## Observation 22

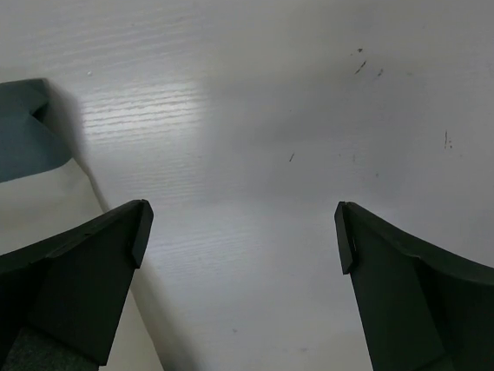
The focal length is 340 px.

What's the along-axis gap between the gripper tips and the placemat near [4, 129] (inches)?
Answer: 3 inches
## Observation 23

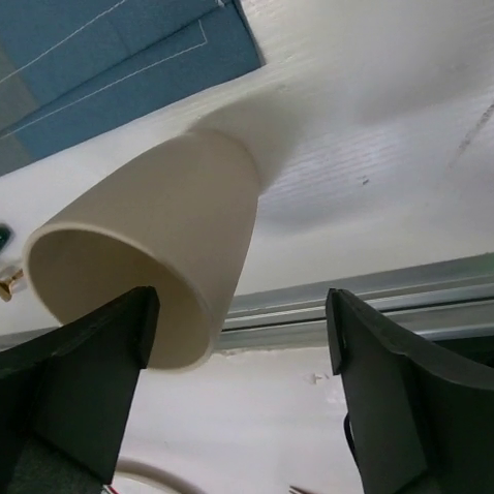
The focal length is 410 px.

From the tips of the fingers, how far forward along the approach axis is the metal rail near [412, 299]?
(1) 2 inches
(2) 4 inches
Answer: (1)
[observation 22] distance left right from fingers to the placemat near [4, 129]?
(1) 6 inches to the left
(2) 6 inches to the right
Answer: (1)
